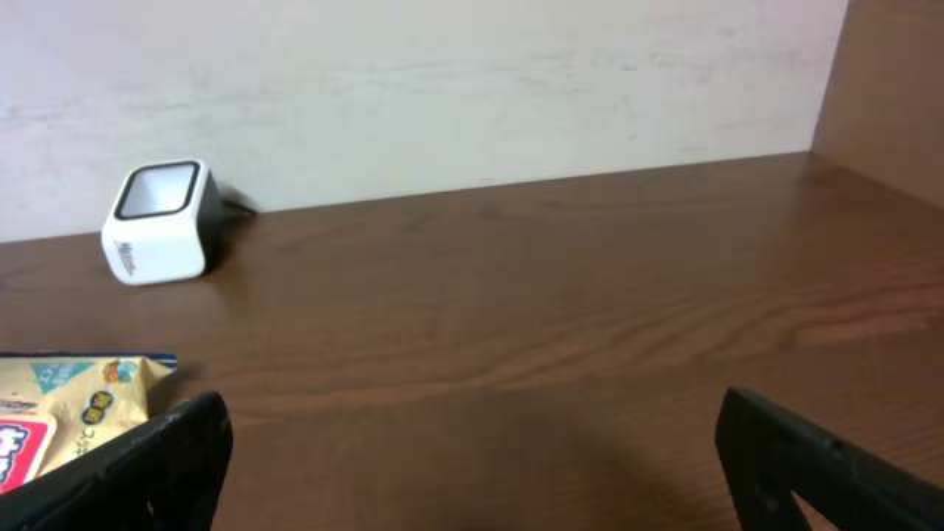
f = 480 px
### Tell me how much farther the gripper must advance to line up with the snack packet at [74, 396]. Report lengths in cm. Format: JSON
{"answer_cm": 15.0}

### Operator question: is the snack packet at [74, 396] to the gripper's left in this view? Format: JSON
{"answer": true}

